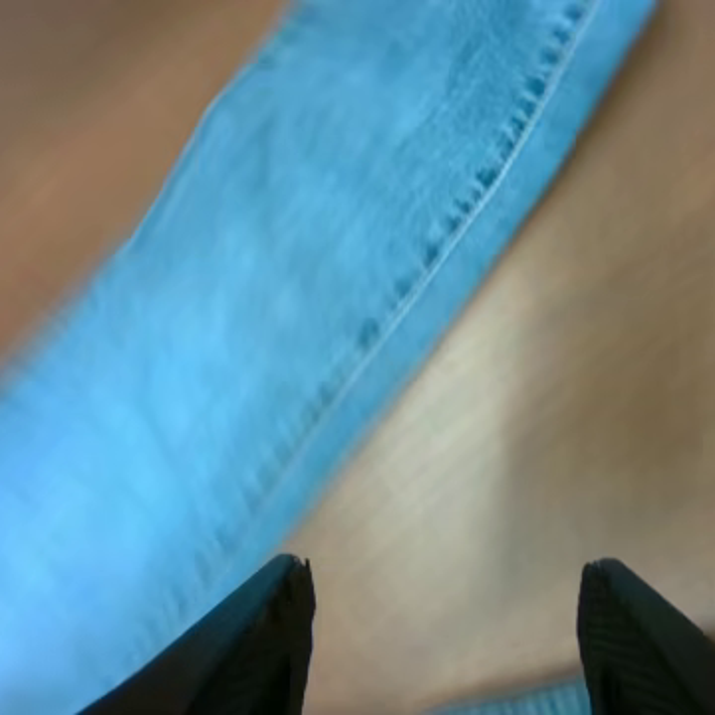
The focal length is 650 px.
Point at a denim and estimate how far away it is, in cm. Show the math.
Pixel: (94, 499)
Opposite edges: (117, 252), (345, 453)
Span in the image = √((345 - 117)² + (453 - 252)²) = 304 px
Physical span ≈ 17.5 cm
Depth = focal length × physical span / span in the image = 650 × 17.5 / 304 = 37.4 cm
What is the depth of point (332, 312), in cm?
35.0
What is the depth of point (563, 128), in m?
0.336
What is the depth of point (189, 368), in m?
0.361
